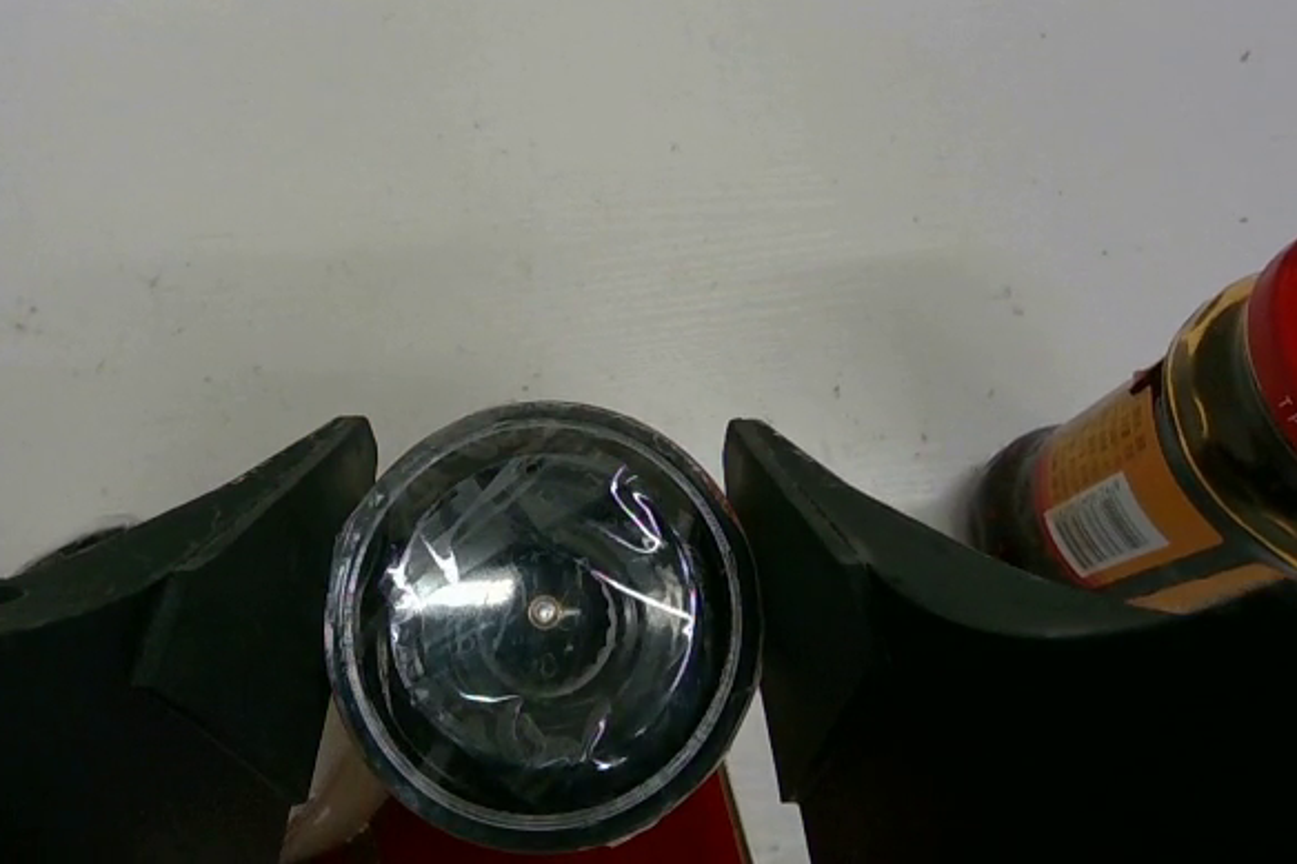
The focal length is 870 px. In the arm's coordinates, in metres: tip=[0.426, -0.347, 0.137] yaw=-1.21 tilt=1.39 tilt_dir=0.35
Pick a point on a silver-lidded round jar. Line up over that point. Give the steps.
Silver-lidded round jar: at (543, 631)
Where the gripper would land: (547, 439)
Gap right in the image ≈ 0.000 m
Gap up in the image ≈ -0.035 m
Image right, in the arm's axes = (cos(yaw), sin(yaw)) = (cos(-1.21), sin(-1.21)) = (0.353, -0.936)
Image up, in the arm's axes = (-sin(yaw), cos(yaw)) = (0.936, 0.353)
Move = gap right * image right + gap up * image up = 0.000 * (0.353, -0.936) + (-0.035) * (0.936, 0.353) = (-0.033, -0.012) m
New position = tip + move = (0.426, -0.347) + (-0.033, -0.012) = (0.393, -0.359) m
Length of the move = sqrt((-0.033)^2 + (-0.012)^2) = 0.035 m
Lined up before the move (within 0.02 m)? 0.035 >= 0.02, so no
